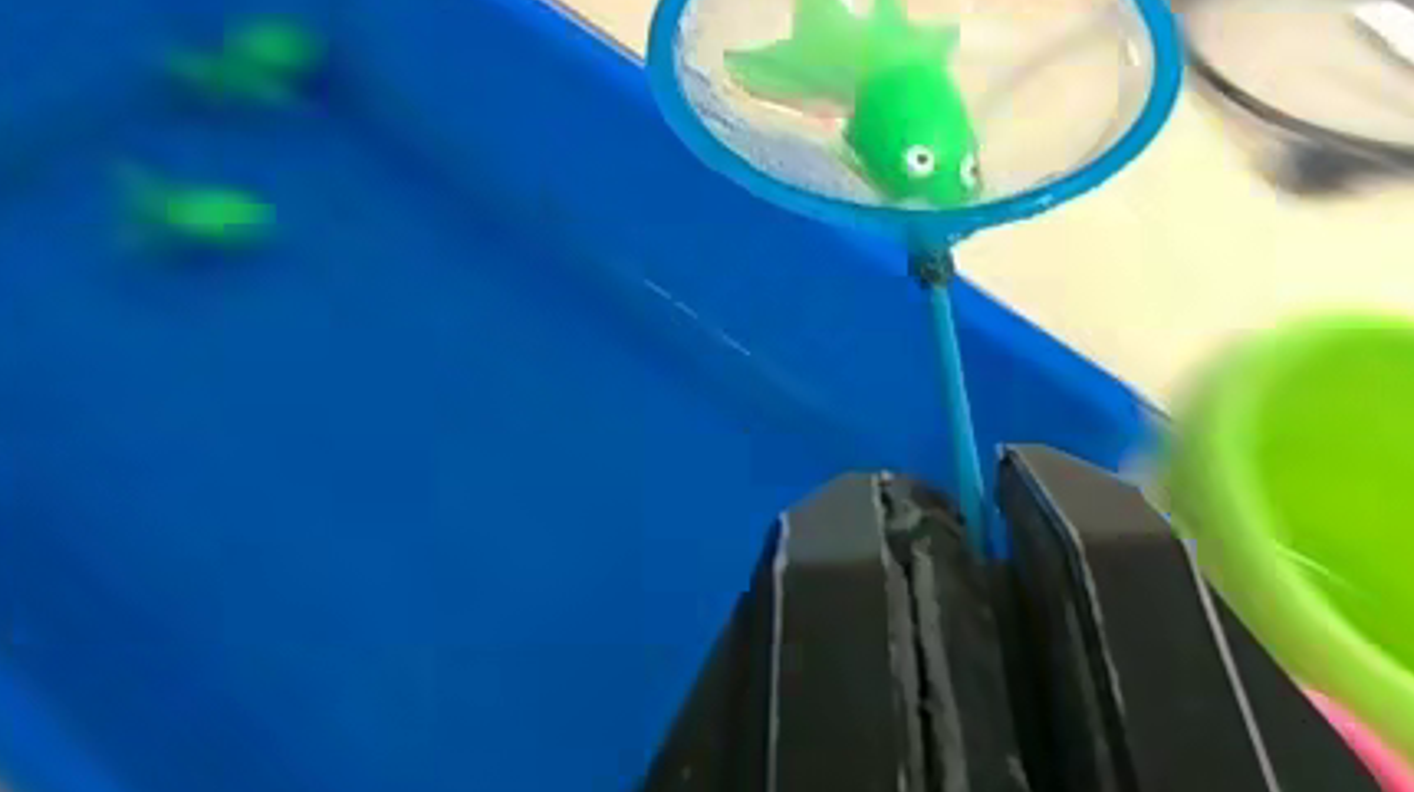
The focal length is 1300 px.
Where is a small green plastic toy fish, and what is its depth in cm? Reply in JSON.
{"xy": [179, 215], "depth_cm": 32.9}
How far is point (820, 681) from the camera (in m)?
0.07
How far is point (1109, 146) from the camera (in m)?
0.17
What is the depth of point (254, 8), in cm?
35.9
